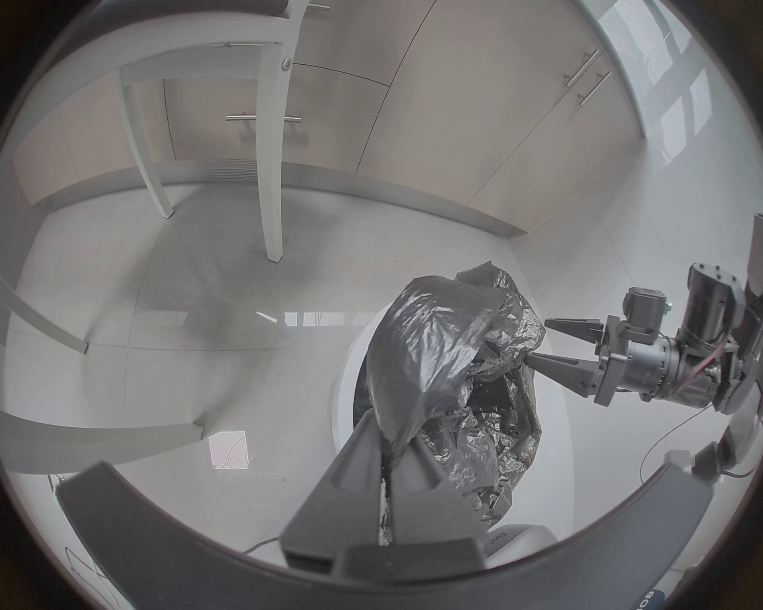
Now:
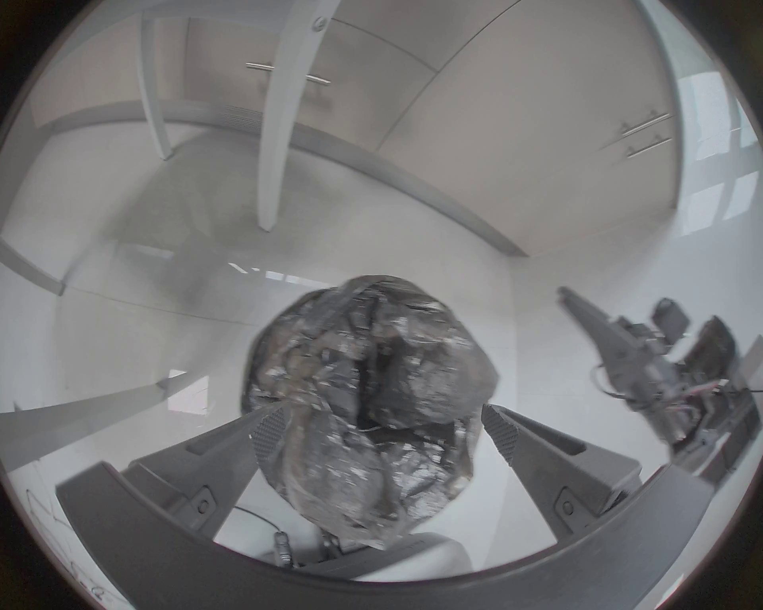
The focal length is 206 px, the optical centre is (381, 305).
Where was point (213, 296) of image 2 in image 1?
[237, 330]
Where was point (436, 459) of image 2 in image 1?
[497, 427]
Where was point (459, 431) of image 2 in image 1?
[511, 387]
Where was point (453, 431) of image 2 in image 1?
[506, 388]
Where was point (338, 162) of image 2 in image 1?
[326, 191]
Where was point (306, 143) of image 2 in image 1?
[293, 180]
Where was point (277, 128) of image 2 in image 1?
[271, 160]
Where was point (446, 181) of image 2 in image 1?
[426, 181]
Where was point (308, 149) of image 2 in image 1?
[296, 185]
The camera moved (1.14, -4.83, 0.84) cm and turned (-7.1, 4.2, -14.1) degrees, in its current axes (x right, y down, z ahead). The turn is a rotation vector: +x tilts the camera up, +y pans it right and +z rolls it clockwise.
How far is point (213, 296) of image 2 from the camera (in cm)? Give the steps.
In image 1: (237, 330)
Lens distortion: too large to triangulate
Depth by eye ≈ 30.5 cm
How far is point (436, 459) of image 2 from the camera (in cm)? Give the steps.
In image 1: (497, 427)
Lens distortion: too large to triangulate
Depth by eye ≈ 20.2 cm
